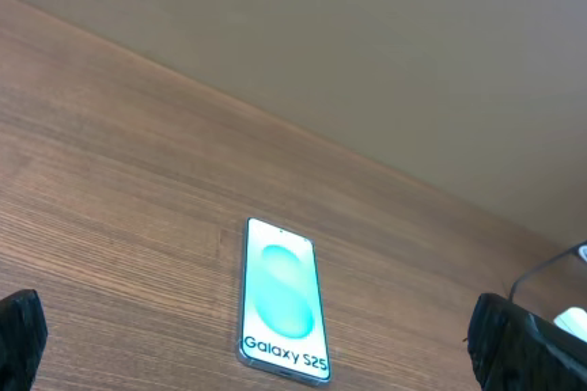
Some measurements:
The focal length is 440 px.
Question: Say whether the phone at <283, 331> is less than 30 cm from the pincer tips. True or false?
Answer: true

